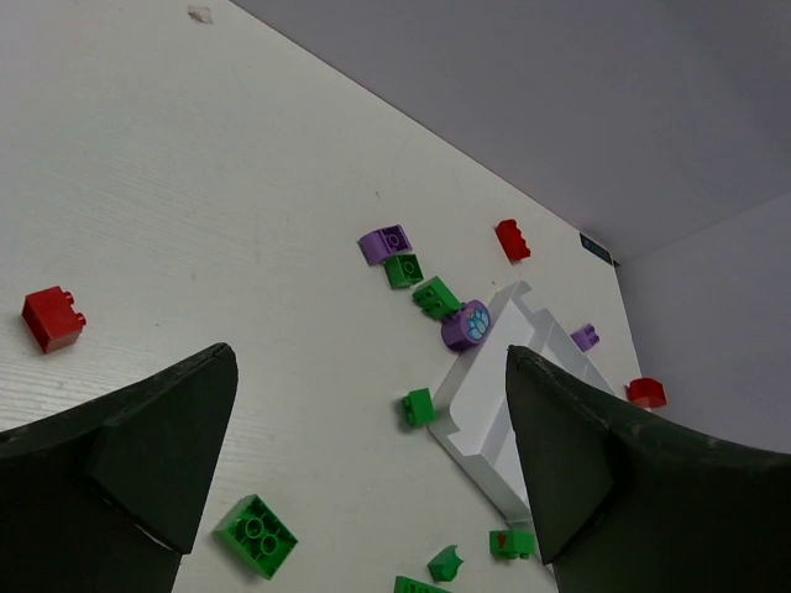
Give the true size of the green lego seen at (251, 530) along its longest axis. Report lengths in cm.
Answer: 5.2cm
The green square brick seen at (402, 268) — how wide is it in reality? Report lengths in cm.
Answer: 3.8cm
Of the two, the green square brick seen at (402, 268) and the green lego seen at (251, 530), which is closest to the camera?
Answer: The green lego
